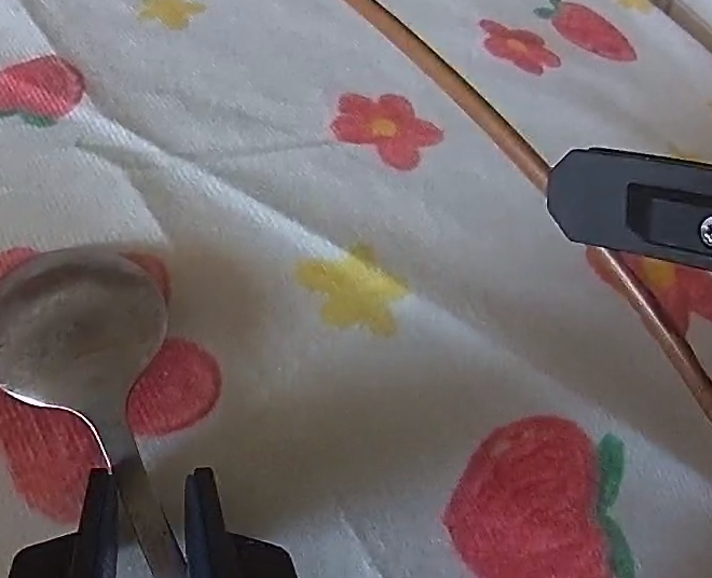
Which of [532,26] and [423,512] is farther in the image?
[532,26]

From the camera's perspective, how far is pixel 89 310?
0.137 metres

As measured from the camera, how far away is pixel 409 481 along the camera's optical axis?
139 mm

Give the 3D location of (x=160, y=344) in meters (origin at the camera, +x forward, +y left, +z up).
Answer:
(0.139, 0.042, -0.012)

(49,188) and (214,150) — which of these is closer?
(49,188)

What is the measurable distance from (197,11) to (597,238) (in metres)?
0.167

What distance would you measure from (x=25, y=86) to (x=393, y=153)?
0.382 feet

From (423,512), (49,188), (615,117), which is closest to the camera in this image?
(423,512)

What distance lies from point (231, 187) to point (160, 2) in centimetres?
10.1

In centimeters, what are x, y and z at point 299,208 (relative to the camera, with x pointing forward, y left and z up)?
(17.7, 1.5, 2.1)

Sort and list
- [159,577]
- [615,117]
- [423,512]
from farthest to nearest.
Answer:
[615,117] > [423,512] > [159,577]

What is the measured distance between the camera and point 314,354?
0.152 metres

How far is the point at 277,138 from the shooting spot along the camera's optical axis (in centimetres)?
19.1

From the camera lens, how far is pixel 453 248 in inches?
7.15

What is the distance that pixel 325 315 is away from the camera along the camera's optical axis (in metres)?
0.158

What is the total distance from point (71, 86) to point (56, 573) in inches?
6.13

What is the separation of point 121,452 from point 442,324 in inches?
3.29

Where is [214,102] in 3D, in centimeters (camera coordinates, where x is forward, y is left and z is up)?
(19.5, 4.1, 5.7)

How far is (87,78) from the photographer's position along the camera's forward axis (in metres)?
0.191

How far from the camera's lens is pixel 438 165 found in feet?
0.657

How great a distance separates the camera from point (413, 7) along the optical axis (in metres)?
0.258

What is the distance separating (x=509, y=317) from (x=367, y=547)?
0.073m

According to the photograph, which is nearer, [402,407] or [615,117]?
[402,407]
